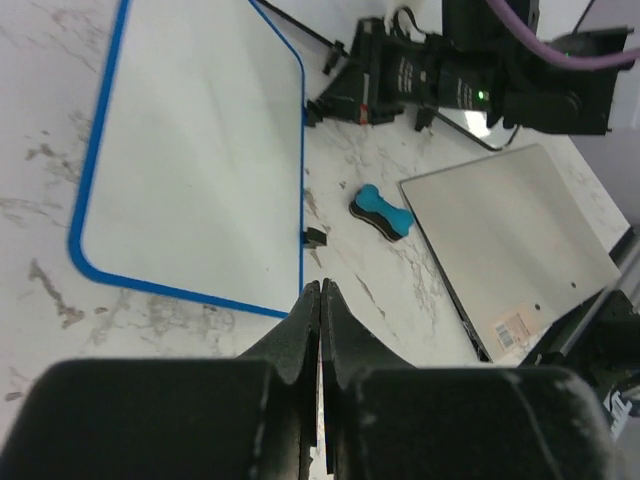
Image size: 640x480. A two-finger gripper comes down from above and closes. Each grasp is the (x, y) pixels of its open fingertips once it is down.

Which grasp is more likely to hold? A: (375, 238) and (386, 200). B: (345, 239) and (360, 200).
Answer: A

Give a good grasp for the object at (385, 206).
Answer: [[348, 191], [407, 239]]

